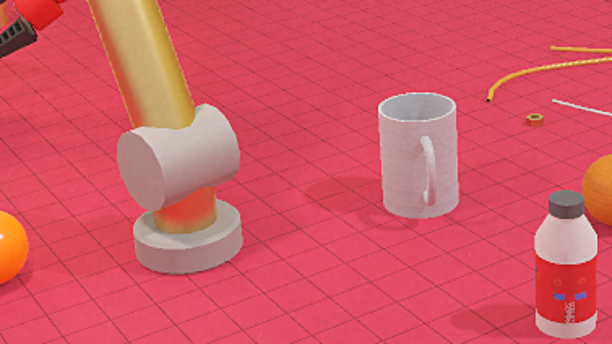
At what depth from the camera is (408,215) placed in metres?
1.270

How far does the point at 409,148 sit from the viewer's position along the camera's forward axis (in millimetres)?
1235

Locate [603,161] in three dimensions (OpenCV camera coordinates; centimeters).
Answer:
(30.1, -1.0, 120.0)

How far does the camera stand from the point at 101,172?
143.7 cm

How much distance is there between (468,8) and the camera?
1.908m

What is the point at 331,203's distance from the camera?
1316mm

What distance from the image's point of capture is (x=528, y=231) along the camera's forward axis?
122.4cm

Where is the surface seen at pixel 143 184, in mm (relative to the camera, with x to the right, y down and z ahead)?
(-159, 12, 1179)

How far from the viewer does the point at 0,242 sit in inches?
46.23

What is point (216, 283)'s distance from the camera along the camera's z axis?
1.180m

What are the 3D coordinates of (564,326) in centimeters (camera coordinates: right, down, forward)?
(22.4, 13.5, 104.0)

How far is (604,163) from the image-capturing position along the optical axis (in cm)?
119.6
